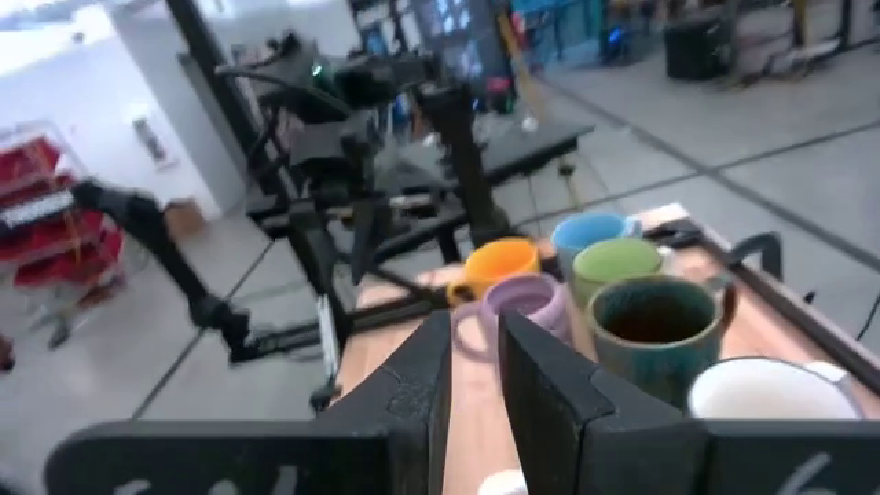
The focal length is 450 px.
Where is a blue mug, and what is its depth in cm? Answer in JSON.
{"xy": [585, 228], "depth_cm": 55.3}
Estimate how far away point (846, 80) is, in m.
3.35
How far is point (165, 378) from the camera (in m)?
2.68
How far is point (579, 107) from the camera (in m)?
4.89
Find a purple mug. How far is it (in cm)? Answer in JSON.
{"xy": [530, 293], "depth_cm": 46.9}
